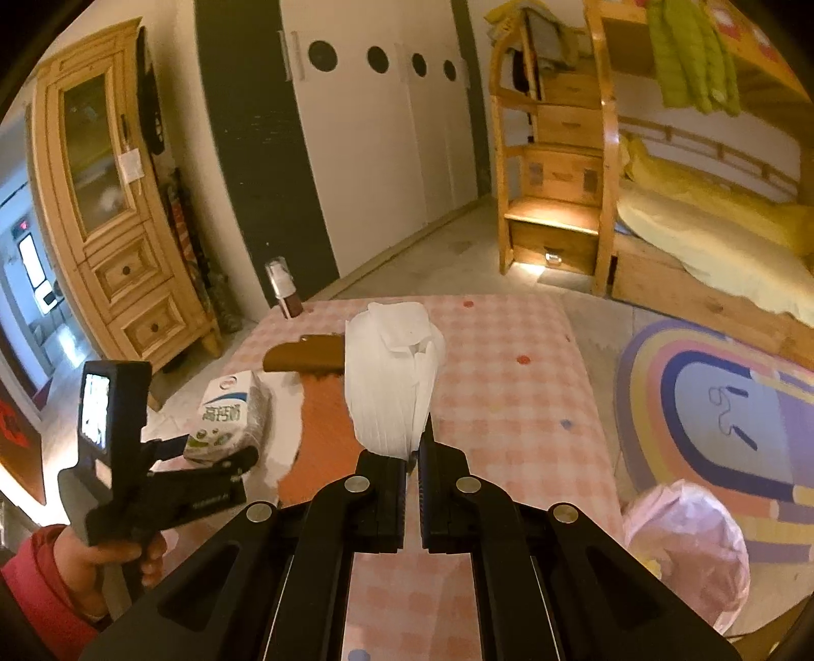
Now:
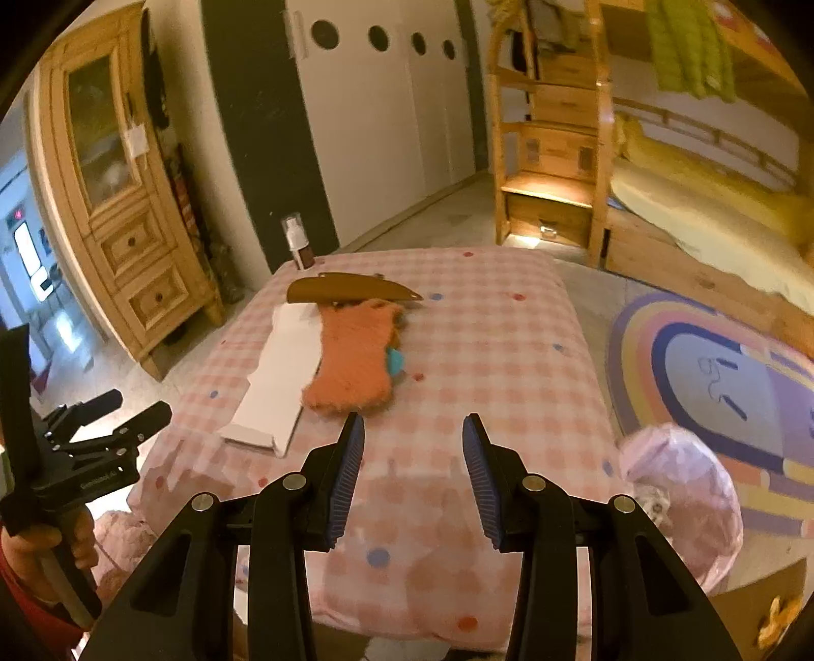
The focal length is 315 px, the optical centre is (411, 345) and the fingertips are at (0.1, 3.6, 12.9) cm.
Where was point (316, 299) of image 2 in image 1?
[296, 368]
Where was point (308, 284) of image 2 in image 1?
[286, 351]
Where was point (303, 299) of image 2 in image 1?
[281, 368]
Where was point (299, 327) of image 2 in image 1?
[281, 395]
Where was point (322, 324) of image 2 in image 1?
[303, 395]
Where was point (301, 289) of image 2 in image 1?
[279, 356]
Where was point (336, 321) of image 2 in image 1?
[318, 393]
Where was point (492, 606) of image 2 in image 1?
out of view
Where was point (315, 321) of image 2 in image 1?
[296, 390]
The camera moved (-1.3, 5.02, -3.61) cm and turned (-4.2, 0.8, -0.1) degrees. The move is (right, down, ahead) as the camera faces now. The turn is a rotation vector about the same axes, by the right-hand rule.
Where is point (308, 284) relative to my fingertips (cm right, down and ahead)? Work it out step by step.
In image 1: (286, 351)
Lens distortion: too large to triangulate
Depth ≈ 31.8 cm
Right of the camera ≈ -11.0 cm
Down from the camera ≈ -6.6 cm
From the fingertips = (right, down, depth) - fingertips = (-11.0, -6.6, 31.8) - (0.1, 3.6, 12.9) = (-11.1, -10.2, 18.9) cm
If I closed now, would that point be between the fingertips? no
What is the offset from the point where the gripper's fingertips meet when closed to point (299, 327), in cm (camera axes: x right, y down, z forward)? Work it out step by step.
In image 1: (281, 395)
Lens distortion: too large to triangulate
Depth ≈ 35.1 cm
Right of the camera ≈ -13.0 cm
Down from the camera ≈ -2.1 cm
From the fingertips = (right, down, depth) - fingertips = (-13.0, -2.1, 35.1) - (0.1, 3.6, 12.9) = (-13.1, -5.7, 22.2) cm
If I closed now, would that point be between the fingertips? no
